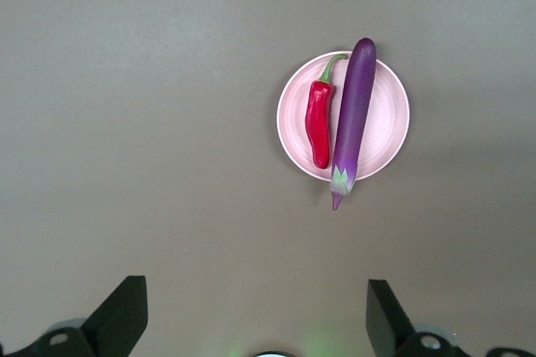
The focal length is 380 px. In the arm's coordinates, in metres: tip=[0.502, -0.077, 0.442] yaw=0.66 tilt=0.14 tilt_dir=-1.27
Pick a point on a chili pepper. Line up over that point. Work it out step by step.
Chili pepper: pixel (322, 89)
Spot straight below the gripper: (288, 140)
Error right in the picture: about 0.051 m
Error up in the picture: about 0.078 m
Picture right, in the arm's axes = (cos(yaw), sin(yaw)) = (cos(0.66), sin(0.66)) = (0.790, 0.613)
Picture up, in the arm's axes = (-sin(yaw), cos(yaw)) = (-0.613, 0.790)
Move = error right * picture right + error up * picture up = 0.051 * (0.790, 0.613) + 0.078 * (-0.613, 0.790) = (-0.008, 0.093) m
Target = tip + move = (0.502, -0.077) + (-0.008, 0.093) = (0.494, 0.016) m
Distance to move = sqrt((-0.008)^2 + 0.093^2) = 0.093 m
Already lined up (within 0.02 m)? 0.093 >= 0.02, so no
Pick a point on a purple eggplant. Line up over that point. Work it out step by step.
Purple eggplant: pixel (362, 62)
Spot straight below the gripper: (288, 140)
Error right in the picture: about 0.105 m
Error up in the picture: about 0.114 m
Picture right, in the arm's axes = (cos(yaw), sin(yaw)) = (cos(0.66), sin(0.66)) = (0.790, 0.613)
Picture up, in the arm's axes = (-sin(yaw), cos(yaw)) = (-0.613, 0.790)
Move = error right * picture right + error up * picture up = 0.105 * (0.790, 0.613) + 0.114 * (-0.613, 0.790) = (0.013, 0.154) m
Target = tip + move = (0.502, -0.077) + (0.013, 0.154) = (0.515, 0.077) m
Distance to move = sqrt(0.013^2 + 0.154^2) = 0.155 m
Already lined up (within 0.02 m)? 0.155 >= 0.02, so no
